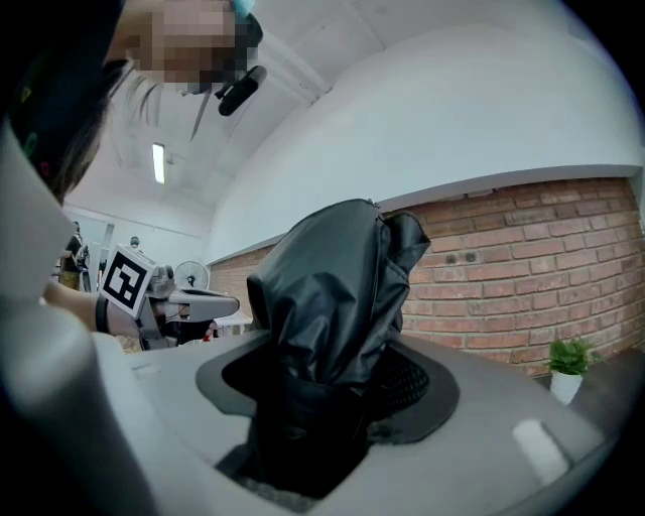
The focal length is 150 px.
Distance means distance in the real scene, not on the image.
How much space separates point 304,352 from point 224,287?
249.2cm

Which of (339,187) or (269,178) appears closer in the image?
(339,187)

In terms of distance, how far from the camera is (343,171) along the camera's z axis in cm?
65.3

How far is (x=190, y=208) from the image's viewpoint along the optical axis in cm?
280.2

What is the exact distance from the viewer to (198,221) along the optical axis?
291.9 centimetres

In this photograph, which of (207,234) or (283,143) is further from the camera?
(207,234)

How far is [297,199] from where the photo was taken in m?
0.861

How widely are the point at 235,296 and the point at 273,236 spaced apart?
3.833ft

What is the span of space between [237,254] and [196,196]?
285.3 cm

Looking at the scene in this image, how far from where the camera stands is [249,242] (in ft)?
4.105

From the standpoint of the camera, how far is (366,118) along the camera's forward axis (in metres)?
0.603

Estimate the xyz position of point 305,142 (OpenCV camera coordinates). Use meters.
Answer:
(-0.137, -0.806, 0.937)

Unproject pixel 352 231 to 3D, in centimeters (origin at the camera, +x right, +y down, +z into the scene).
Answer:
(1.6, -1.4, 8.6)

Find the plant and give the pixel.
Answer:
(569, 364)

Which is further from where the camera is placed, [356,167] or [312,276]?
[356,167]

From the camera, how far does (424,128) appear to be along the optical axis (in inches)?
16.18

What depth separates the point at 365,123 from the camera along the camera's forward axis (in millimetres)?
602

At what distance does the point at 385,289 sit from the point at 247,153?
9.089 feet

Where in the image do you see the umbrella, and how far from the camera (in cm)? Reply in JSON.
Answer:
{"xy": [339, 292], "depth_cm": 7.8}
